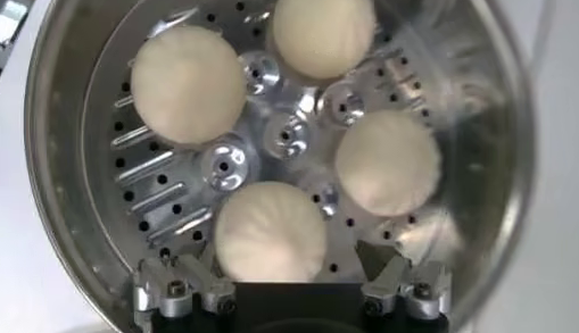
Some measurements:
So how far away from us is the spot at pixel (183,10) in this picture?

268 millimeters

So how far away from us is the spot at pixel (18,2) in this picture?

830 millimeters

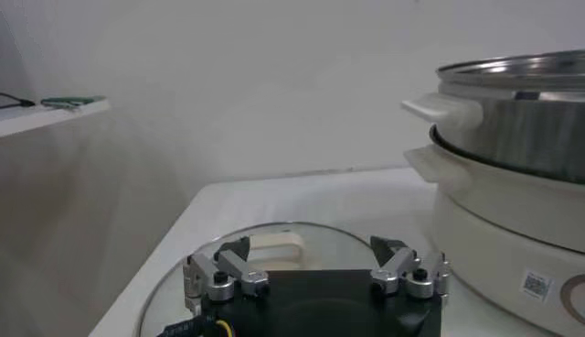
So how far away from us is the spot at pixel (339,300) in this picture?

150 millimeters

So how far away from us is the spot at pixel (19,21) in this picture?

566 millimeters

